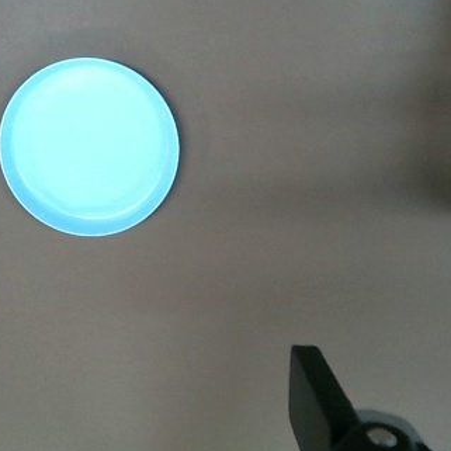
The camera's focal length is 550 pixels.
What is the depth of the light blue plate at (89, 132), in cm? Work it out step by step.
Real size ≈ 18.5 cm
Opposite edges: (24, 83), (153, 211)
Size in the image = √((153 - 24)² + (211 - 83)²) = 182 px
Depth = focal length × real size / size in the image = 550 × 18.5 / 182 = 55.9 cm
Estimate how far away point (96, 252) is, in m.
0.603
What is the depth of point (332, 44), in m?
0.549
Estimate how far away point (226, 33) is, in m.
0.549
